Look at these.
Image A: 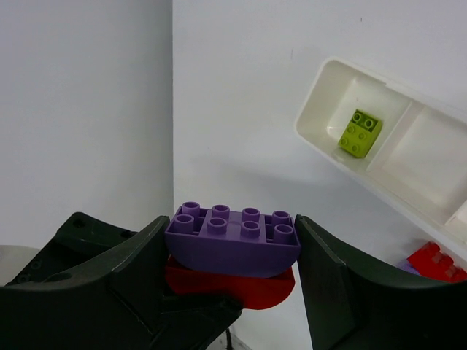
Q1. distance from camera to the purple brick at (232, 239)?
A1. 13 cm

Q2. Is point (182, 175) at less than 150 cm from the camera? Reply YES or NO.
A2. YES

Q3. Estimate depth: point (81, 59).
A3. 61 cm

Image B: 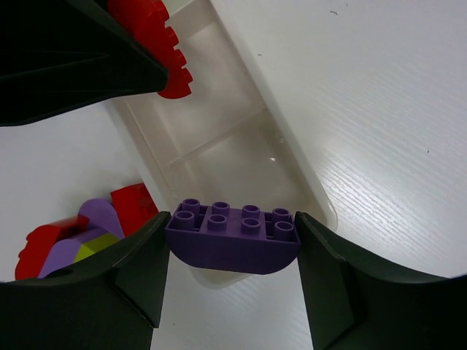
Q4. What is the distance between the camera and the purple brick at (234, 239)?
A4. 13 cm

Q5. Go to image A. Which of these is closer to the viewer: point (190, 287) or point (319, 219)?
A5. point (190, 287)

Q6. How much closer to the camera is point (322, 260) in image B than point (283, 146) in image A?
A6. 34 cm

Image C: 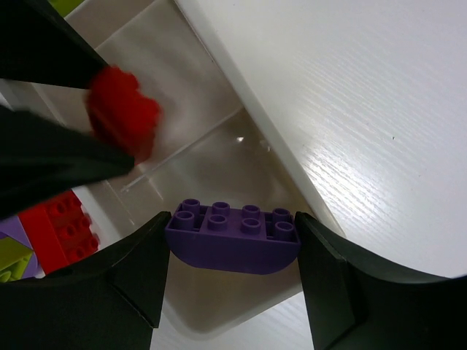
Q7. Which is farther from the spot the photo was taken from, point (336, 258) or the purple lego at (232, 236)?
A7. the purple lego at (232, 236)

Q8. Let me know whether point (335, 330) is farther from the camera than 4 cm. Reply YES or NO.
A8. YES

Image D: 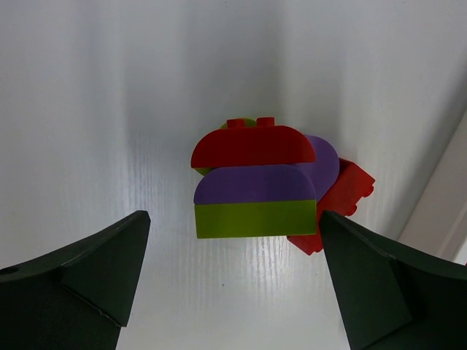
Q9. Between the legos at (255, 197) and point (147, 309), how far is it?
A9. 15 cm

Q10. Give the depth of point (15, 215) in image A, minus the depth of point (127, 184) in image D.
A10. 36 cm

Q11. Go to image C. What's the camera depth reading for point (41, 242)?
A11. 18 cm

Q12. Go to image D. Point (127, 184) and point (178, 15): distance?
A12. 12 cm

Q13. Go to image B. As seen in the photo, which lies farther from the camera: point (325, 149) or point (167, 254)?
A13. point (325, 149)

